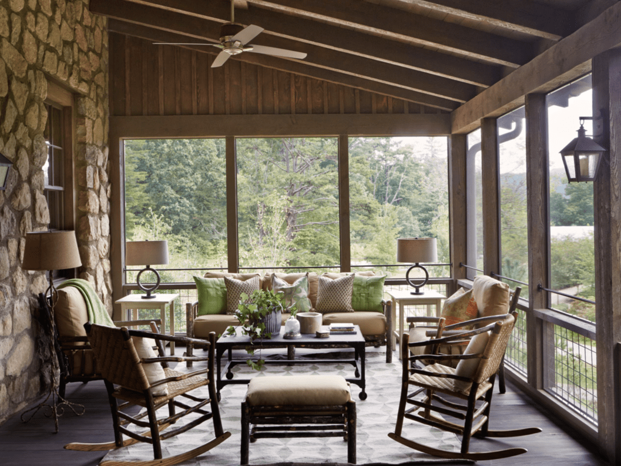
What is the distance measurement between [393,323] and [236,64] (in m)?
3.70

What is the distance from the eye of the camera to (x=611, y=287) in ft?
10.5

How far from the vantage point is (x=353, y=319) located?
226 inches

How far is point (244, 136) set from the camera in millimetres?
6623

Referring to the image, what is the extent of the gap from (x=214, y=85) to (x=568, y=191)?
4348mm

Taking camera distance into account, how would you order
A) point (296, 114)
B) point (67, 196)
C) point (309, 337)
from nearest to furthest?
point (309, 337) → point (67, 196) → point (296, 114)

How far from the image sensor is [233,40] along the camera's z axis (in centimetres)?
385

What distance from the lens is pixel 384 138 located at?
739 cm

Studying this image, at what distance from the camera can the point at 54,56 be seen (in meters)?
4.89

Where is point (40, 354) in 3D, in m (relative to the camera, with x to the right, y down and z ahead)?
(-2.35, 1.05, 4.56)

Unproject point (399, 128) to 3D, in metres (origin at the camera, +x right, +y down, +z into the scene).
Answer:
(1.12, -1.32, 6.68)

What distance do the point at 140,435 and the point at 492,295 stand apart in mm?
2909

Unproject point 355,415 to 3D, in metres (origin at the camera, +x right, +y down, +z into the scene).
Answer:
(0.27, 1.09, 3.15)

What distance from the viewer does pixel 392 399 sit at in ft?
14.5

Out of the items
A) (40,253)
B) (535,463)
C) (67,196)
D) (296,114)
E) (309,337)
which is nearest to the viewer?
(535,463)

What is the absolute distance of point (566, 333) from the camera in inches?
158

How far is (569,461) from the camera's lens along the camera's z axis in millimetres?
3217

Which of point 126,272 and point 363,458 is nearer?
point 363,458

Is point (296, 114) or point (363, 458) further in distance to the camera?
point (296, 114)

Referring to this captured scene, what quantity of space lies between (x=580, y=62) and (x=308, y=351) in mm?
3900

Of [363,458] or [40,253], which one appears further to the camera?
[40,253]

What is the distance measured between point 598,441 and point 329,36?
4016mm

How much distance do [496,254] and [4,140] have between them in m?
4.61
